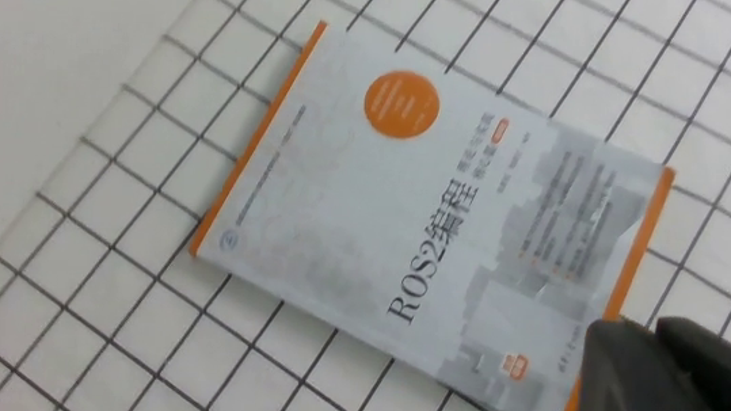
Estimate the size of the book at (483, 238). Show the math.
True size: about 26.2 cm
Edges: (261, 126), (619, 308)
Size in the image = sqrt((619 - 261)^2 + (308 - 126)^2) = 402 px
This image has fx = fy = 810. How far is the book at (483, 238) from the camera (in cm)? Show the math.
Depth = focal length * true size / size in the image = 810 * 26.2 / 402 = 52.8 cm
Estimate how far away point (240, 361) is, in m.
0.522
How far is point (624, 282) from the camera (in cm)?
50.8
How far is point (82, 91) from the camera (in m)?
0.560
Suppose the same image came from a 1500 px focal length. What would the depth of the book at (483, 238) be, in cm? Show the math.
Depth = focal length * true size / size in the image = 1500 * 26.2 / 402 = 97.8 cm
